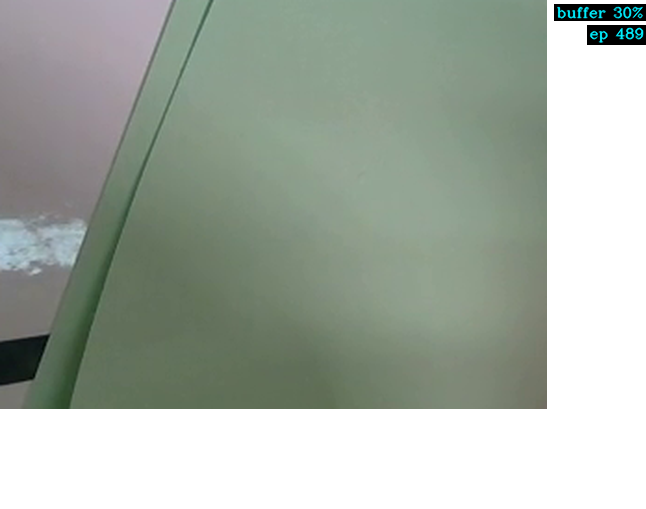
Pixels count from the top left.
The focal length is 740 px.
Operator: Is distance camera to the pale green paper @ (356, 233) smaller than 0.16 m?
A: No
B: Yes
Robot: B
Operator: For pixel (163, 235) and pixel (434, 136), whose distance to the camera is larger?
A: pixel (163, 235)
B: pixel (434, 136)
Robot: B
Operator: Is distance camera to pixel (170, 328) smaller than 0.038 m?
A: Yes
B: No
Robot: B
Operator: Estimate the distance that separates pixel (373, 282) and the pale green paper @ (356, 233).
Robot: 0.007 m
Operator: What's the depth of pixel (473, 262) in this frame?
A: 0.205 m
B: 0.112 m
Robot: B
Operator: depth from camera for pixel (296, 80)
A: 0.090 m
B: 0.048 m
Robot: A
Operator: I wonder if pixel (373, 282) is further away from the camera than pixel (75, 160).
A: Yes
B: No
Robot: A
